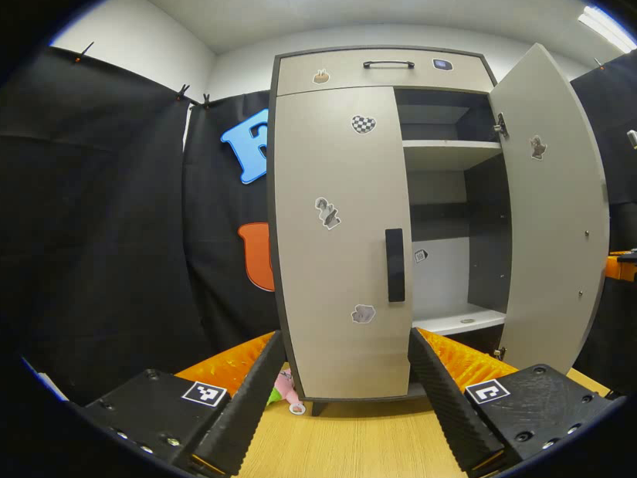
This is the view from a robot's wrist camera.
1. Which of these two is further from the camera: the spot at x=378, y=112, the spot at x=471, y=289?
Looks like the spot at x=471, y=289.
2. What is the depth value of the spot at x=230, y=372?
I'd say 9.8 centimetres.
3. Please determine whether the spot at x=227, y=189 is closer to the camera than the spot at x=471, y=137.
no
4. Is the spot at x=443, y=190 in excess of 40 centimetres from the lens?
yes
